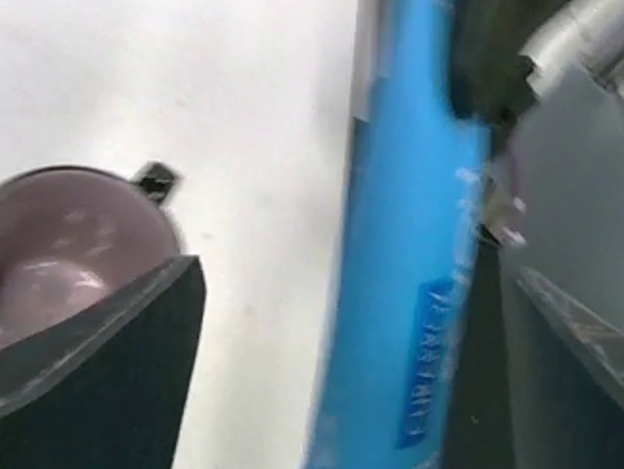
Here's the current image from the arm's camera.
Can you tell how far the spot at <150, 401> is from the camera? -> Roughly 12.0 centimeters
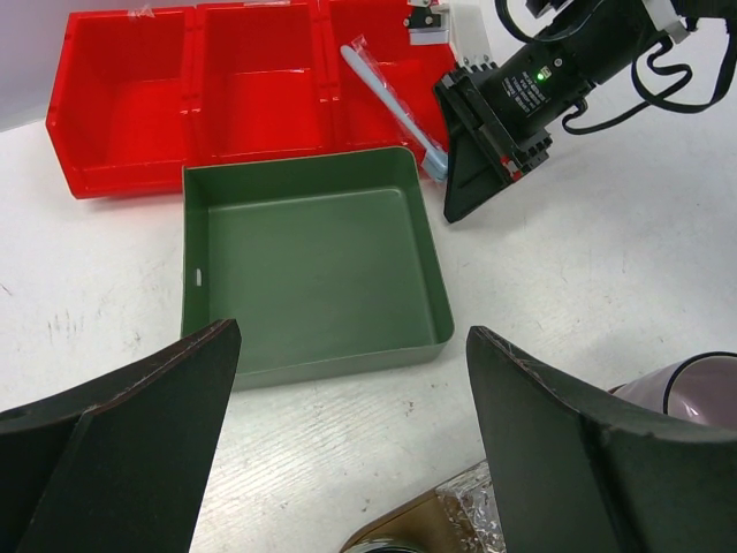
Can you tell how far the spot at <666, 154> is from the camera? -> Roughly 47.3 centimeters
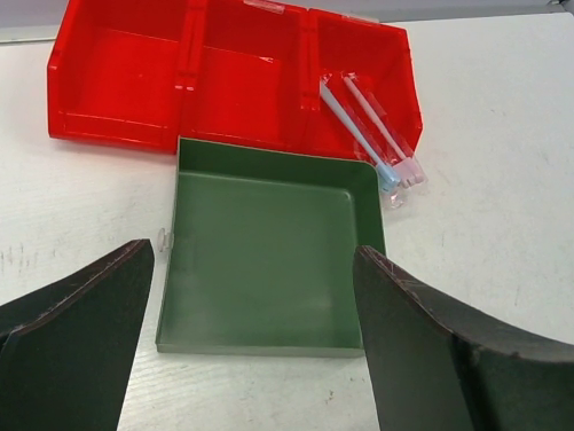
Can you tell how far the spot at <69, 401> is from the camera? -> Roughly 9.0 centimeters
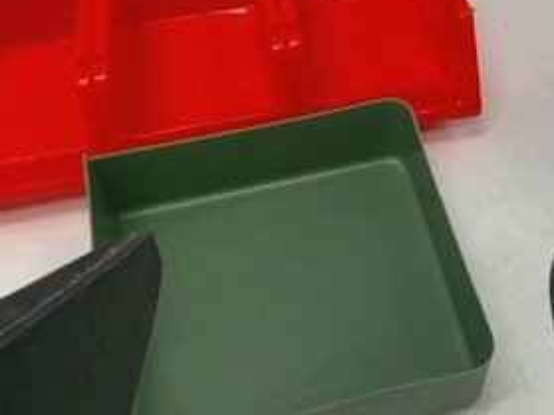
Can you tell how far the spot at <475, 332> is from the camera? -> Roughly 42.3 centimeters
